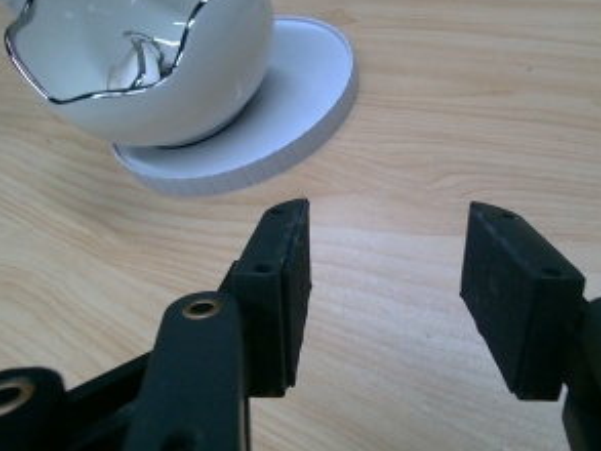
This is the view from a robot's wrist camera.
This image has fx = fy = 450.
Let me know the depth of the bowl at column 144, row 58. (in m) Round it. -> 0.26 m
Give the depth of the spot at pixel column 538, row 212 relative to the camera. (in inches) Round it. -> 8 in
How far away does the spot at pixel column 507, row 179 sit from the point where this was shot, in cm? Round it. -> 21 cm
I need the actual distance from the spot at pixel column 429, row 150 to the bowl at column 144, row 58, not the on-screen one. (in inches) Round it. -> 7 in
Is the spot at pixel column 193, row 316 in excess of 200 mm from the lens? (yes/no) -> No
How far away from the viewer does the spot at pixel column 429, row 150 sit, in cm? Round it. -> 23 cm
